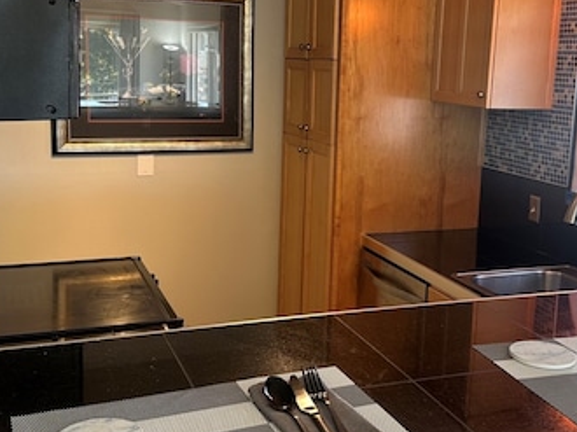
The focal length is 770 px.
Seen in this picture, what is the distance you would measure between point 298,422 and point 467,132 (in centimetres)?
267

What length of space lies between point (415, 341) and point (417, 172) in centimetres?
207

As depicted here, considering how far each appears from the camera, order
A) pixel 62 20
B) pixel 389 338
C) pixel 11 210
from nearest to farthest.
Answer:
pixel 389 338
pixel 62 20
pixel 11 210

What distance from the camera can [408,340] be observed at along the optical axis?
62.5 inches

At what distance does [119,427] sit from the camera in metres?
1.18

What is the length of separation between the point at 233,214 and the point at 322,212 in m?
0.73

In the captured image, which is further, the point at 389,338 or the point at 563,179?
the point at 563,179

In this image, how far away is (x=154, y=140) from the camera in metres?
3.93

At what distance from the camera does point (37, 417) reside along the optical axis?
1.23m

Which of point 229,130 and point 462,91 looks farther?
point 229,130

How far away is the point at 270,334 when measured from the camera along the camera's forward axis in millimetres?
1603

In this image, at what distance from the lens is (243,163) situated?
13.4 feet

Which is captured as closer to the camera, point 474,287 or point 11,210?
point 474,287

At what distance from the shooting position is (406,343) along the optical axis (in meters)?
1.57

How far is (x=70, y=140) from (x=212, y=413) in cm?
280

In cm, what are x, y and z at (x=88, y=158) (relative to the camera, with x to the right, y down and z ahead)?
(-98, -29, 383)

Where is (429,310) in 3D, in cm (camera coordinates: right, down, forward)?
(33, 22, 178)

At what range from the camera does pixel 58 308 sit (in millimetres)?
2242

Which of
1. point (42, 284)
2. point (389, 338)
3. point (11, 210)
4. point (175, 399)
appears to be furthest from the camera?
point (11, 210)

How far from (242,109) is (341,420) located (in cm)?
298

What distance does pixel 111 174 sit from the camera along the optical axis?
3.88 meters

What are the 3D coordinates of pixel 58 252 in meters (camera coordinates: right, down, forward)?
(-1.13, 0.18, 3.88)

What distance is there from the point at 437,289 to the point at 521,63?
1.00 metres
